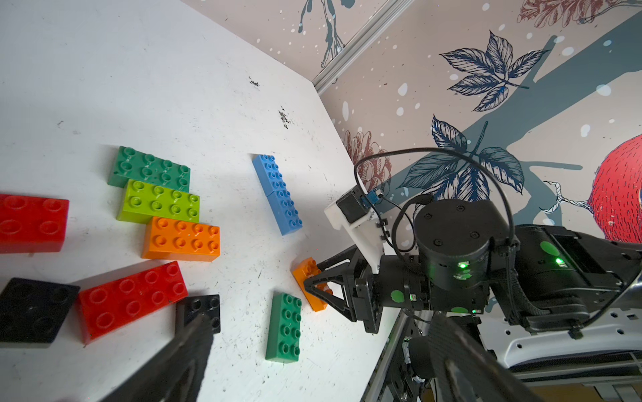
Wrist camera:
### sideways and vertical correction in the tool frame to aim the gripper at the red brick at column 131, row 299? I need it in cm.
left: 14.2, down: 5.3

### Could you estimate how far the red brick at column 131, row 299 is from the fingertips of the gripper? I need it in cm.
16.2

